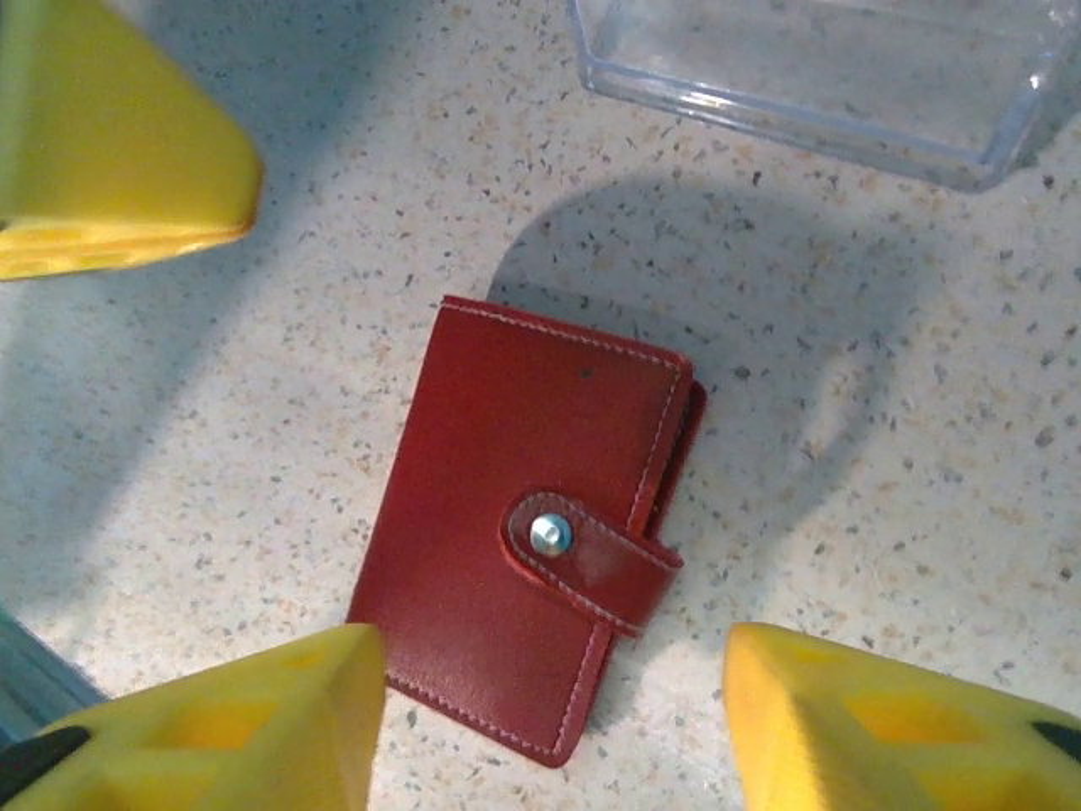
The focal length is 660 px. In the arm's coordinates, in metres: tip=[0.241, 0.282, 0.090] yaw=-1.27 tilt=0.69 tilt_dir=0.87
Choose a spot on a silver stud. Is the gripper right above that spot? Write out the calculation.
Silver stud: at (549, 531)
Going straight down, the gripper lands at: (664, 591)
Gap right in the picture ≈ -0.023 m
Gap up in the picture ≈ 0.013 m
Picture right, in the arm's axes = (cos(yaw), sin(yaw)) = (cos(-1.27), sin(-1.27)) = (0.296, -0.955)
Picture up, in the arm's axes = (-sin(yaw), cos(yaw)) = (0.955, 0.296)
Move = gap right × picture right + gap up × picture up = -0.023 × (0.296, -0.955) + 0.013 × (0.955, 0.296) = (0.006, 0.026) m
Target = tip + move = (0.241, 0.282) + (0.006, 0.026) = (0.247, 0.308) m
Length of the move = √(0.006² + 0.026²) = 0.027 m
Lined up (within 0.02 m)? 0.027 ≥ 0.02, so no
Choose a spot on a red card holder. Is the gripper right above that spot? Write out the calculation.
Red card holder: at (546, 421)
Going straight down, the gripper lands at: (664, 591)
Gap right in the picture ≈ -0.028 m
Gap up in the picture ≈ 0.039 m
Picture right, in the arm's axes = (cos(yaw), sin(yaw)) = (cos(-1.27), sin(-1.27)) = (0.296, -0.955)
Picture up, in the arm's axes = (-sin(yaw), cos(yaw)) = (0.955, 0.296)
Move = gap right × picture right + gap up × picture up = -0.028 × (0.296, -0.955) + 0.039 × (0.955, 0.296) = (0.029, 0.038) m
Target = tip + move = (0.241, 0.282) + (0.029, 0.038) = (0.270, 0.320) m
Length of the move = √(0.029² + 0.038²) = 0.048 m
Lined up (within 0.02 m)? 0.048 ≥ 0.02, so no
